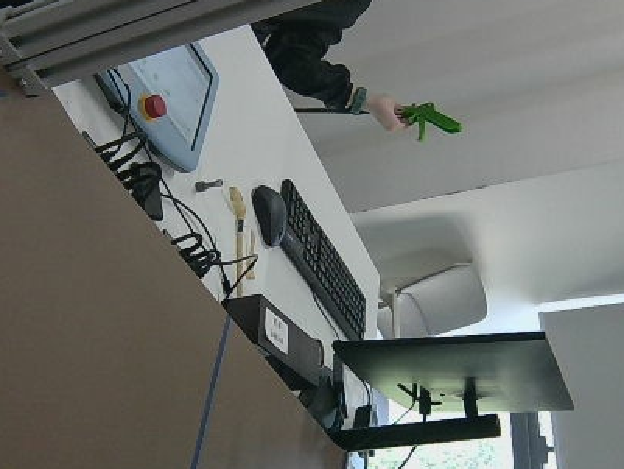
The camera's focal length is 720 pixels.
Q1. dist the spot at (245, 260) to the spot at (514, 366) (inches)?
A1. It's about 18.0 inches.

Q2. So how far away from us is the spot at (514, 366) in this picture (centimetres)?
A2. The depth is 110.7 centimetres.

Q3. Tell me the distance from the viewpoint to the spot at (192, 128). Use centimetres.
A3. The spot at (192, 128) sits about 104.2 centimetres away.

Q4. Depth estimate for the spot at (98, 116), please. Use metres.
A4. That's 0.889 metres.

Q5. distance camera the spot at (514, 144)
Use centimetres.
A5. Its depth is about 245.0 centimetres.

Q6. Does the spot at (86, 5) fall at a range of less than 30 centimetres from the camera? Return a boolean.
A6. false

